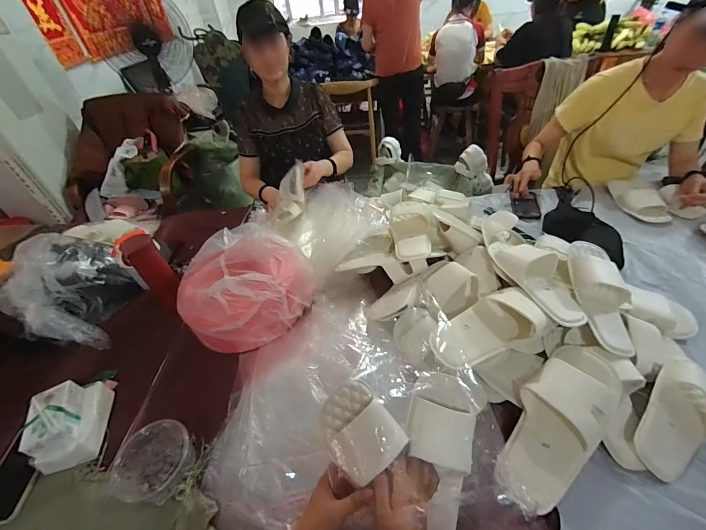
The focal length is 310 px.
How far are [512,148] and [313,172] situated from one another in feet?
2.96

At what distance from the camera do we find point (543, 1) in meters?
1.79

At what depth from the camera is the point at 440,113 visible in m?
2.25

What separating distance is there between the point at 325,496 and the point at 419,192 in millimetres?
870

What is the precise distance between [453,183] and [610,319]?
814mm

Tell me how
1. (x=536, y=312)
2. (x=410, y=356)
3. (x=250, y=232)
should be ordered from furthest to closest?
1. (x=250, y=232)
2. (x=410, y=356)
3. (x=536, y=312)

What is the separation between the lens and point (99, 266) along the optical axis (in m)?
0.80

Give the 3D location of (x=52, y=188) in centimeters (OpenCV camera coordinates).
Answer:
(-151.1, -38.3, 156.3)

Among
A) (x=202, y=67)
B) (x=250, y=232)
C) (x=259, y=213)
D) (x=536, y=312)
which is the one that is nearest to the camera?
(x=536, y=312)

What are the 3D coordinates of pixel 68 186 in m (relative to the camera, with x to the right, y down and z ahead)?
(-1.445, -0.396, 1.577)

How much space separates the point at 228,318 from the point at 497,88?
1.34m

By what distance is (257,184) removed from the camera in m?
1.22

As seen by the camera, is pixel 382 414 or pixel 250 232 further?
pixel 250 232

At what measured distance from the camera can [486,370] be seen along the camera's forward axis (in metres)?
0.58

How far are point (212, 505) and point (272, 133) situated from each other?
1.10 meters

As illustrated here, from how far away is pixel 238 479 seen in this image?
485 mm

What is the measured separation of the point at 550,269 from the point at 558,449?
0.32m

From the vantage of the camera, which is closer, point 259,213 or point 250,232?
point 250,232

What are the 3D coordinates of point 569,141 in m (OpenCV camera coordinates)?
(0.752, -0.430, 1.077)

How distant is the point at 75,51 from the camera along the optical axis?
1960 mm

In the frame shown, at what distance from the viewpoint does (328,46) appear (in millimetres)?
2369

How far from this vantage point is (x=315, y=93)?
1155 mm
